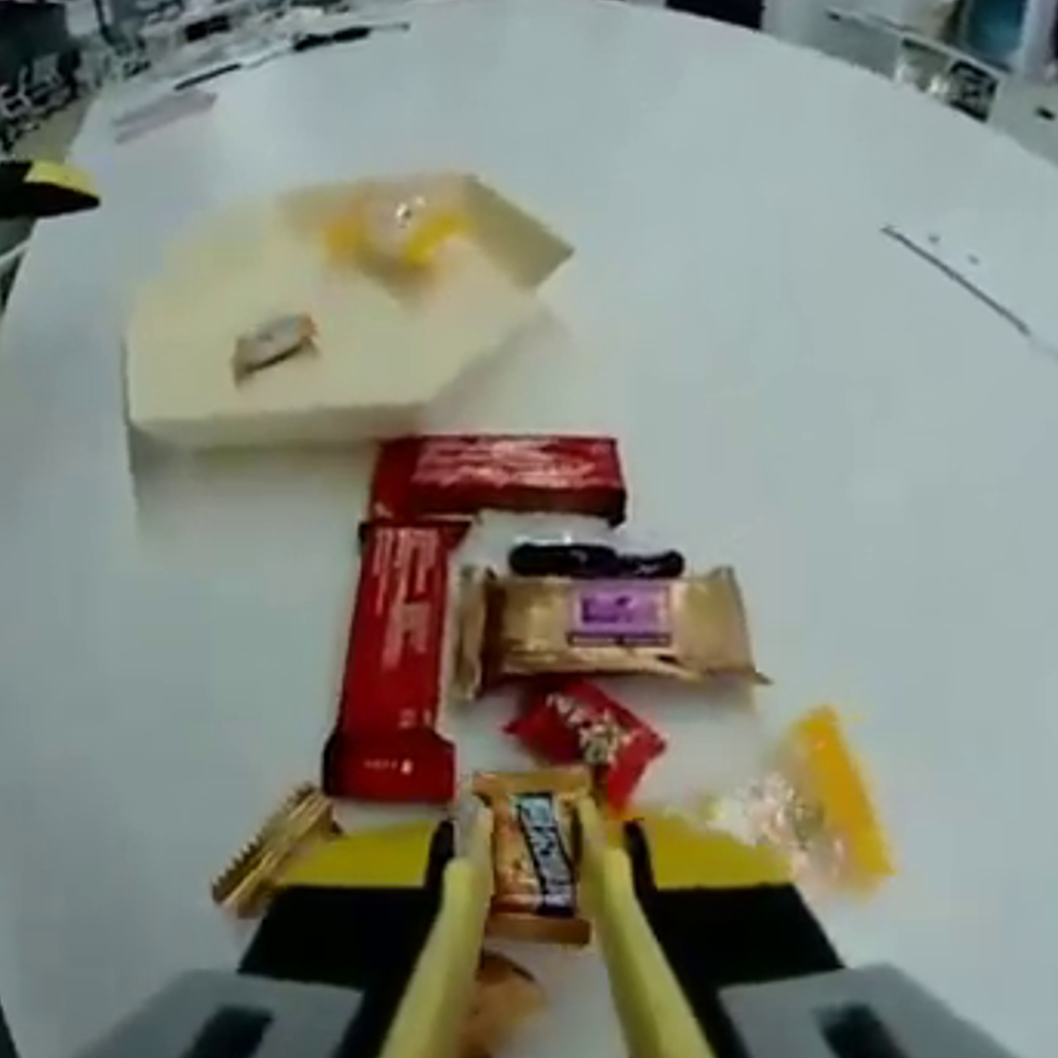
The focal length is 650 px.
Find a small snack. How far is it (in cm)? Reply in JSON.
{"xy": [575, 723], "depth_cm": 15.9}
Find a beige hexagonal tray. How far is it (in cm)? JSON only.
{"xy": [396, 331], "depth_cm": 27.3}
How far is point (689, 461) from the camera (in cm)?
23.3
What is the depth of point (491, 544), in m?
0.210
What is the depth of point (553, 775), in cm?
14.1
